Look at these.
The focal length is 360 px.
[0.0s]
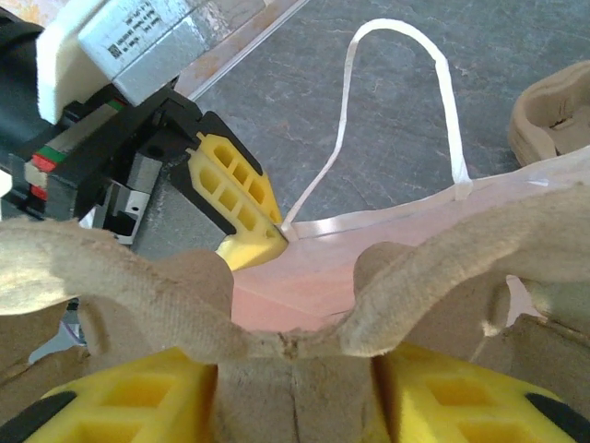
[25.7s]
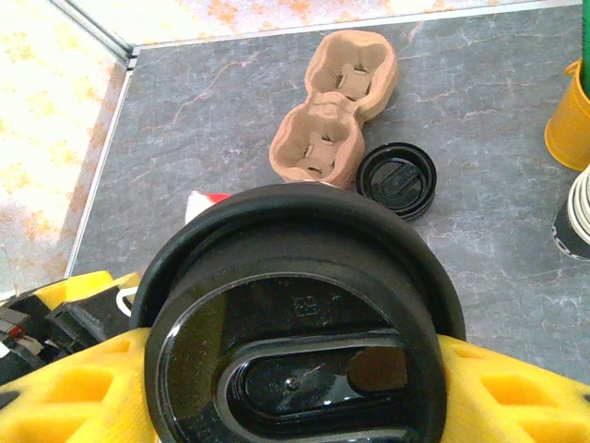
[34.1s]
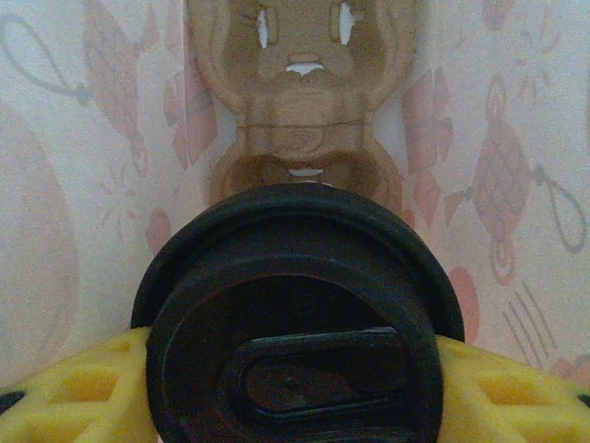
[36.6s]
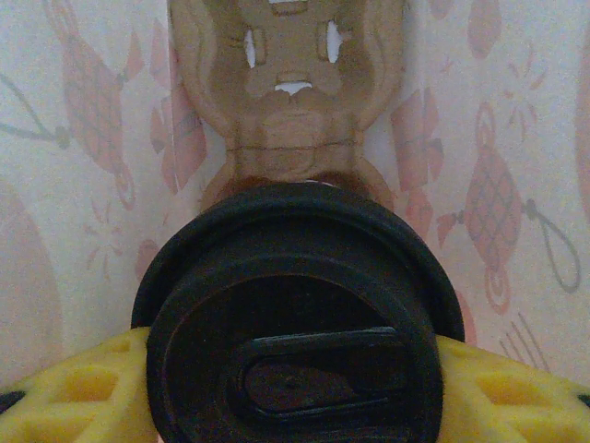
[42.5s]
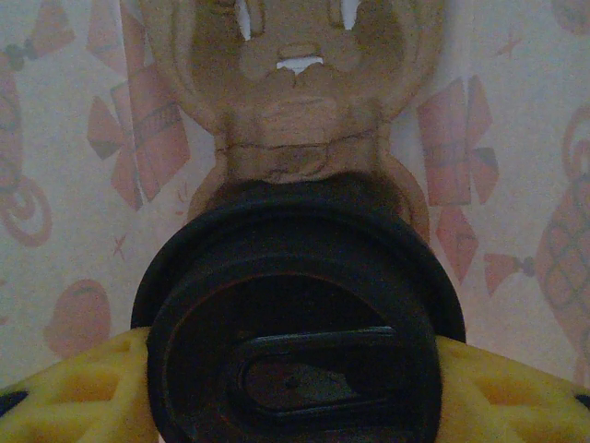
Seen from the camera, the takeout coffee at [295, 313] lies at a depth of 0.079 metres.
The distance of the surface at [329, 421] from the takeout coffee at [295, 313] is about 0.025 metres.
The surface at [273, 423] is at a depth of 0.080 metres.
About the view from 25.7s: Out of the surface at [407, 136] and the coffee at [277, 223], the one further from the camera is the surface at [407, 136].
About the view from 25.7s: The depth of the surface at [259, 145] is 0.570 metres.
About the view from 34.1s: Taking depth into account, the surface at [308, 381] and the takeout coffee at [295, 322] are 0.014 metres apart.
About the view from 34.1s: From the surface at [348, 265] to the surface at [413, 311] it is 0.016 metres.
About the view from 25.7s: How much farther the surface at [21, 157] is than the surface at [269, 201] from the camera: 0.550 metres.
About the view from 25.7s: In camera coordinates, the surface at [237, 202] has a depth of 0.084 metres.
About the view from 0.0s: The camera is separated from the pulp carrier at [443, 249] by 0.059 metres.
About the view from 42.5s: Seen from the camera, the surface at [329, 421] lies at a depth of 0.079 metres.
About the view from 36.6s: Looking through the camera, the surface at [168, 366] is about 0.075 metres away.
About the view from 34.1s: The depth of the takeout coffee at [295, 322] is 0.077 metres.
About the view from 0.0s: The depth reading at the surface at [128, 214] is 0.152 metres.
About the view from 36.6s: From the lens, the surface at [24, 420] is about 0.056 metres away.
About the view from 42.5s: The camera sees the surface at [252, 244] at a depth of 0.073 metres.
